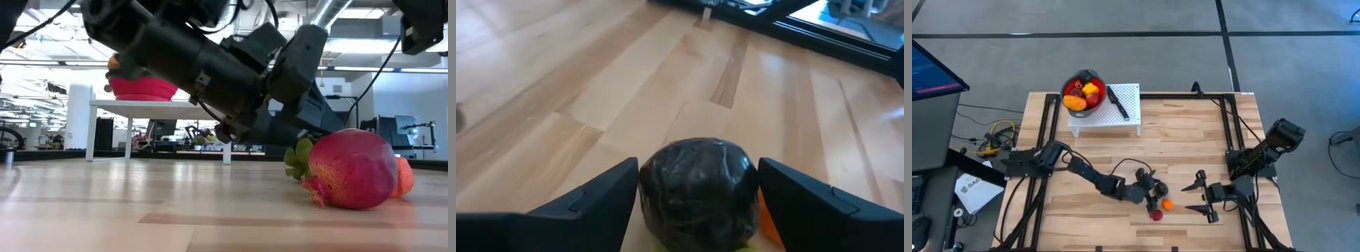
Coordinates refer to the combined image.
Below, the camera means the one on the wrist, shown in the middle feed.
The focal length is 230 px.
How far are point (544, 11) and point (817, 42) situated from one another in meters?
0.40

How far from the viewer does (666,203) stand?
9.2 cm

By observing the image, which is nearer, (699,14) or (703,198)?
(703,198)

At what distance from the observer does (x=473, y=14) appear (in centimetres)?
24.6

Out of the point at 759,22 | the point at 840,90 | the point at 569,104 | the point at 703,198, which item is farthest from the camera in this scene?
the point at 759,22

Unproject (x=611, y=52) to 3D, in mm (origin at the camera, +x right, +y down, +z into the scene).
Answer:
(-76, -82, 247)

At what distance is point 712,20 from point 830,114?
0.765ft

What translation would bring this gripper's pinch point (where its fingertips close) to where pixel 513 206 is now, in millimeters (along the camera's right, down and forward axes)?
(-103, 25, 15)

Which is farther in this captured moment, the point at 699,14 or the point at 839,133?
the point at 699,14

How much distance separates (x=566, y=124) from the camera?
0.557ft

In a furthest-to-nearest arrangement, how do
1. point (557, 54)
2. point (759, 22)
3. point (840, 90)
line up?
point (759, 22), point (840, 90), point (557, 54)

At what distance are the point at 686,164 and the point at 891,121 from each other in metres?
0.30

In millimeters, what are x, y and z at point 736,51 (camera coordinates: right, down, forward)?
(75, -105, 311)

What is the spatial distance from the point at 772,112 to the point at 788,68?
4.51 inches

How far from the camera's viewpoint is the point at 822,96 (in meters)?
0.27

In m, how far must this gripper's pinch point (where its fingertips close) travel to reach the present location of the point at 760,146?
0.10

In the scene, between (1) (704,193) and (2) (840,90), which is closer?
(1) (704,193)

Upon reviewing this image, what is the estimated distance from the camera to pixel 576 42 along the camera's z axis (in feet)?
0.82

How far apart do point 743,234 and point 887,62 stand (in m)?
0.42

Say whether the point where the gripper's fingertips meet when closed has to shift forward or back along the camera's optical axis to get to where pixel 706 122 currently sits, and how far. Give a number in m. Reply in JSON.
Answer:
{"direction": "forward", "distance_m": 0.092}

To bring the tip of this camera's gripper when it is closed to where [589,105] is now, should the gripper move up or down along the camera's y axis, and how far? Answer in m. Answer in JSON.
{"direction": "up", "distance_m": 0.038}

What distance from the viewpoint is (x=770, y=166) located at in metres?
0.10

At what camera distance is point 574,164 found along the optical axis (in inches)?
5.85

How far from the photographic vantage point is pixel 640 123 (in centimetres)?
18.5

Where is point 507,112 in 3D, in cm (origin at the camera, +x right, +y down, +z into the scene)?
(-12.9, -1.2, 16.7)

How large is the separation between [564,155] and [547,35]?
0.548 feet

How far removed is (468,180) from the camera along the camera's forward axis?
0.13 metres
